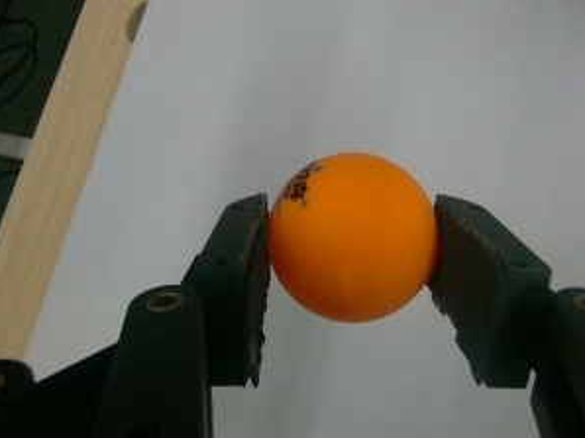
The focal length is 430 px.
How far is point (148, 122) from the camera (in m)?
0.34
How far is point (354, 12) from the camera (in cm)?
31.9
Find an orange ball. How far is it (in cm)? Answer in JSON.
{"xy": [352, 234], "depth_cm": 7.8}
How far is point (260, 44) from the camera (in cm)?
33.5
